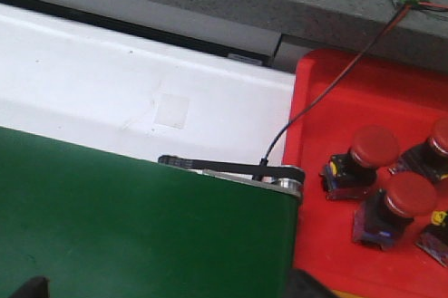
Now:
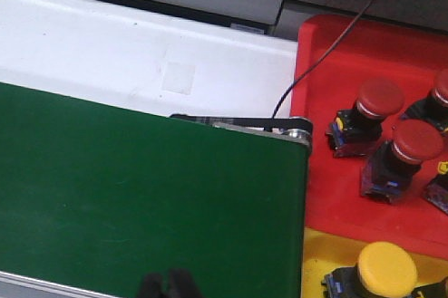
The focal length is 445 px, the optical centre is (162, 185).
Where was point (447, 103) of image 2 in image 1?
[443, 153]
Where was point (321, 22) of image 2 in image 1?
[320, 57]
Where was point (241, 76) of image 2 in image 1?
[236, 110]
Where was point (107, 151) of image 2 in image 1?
[92, 199]
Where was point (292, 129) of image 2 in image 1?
[283, 179]
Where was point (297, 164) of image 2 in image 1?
[287, 216]
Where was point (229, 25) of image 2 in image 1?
[227, 55]
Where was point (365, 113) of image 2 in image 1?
[359, 162]
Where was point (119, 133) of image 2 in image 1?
[105, 179]
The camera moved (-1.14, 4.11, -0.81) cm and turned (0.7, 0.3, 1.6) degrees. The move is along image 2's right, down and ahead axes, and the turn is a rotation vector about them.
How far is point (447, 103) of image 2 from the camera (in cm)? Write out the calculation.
Same point in image 1: (443, 153)
Lens distortion: small
With the camera's turn undone = (443, 153) rotated by (-0.7, -0.3, -1.6) degrees = (439, 151)
Shift in y = 151 - 103 = 48 px
Pixels from centre = 151 - 185 = -34 px
Depth = (focal length × move down - pixels from centre × move ahead) / shift = (445 × 4.11 - (-34) × (-0.81)) / 48 = (1828.95 - 27.54) / 48 = 1801.41 / 48 = 37.5 cm
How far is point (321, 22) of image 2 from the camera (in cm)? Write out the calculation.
Same point in image 1: (320, 57)
Lens distortion: small
With the camera's turn undone = (320, 57) rotated by (-0.7, -0.3, -1.6) degrees = (313, 59)
Shift in y = 59 - 22 = 37 px
Pixels from centre = 59 - 185 = -126 px
Depth = (focal length × move down - pixels from centre × move ahead) / shift = (445 × 4.11 - (-126) × (-0.81)) / 37 = (1828.95 - 102.06) / 37 = 1726.89 / 37 = 46.7 cm
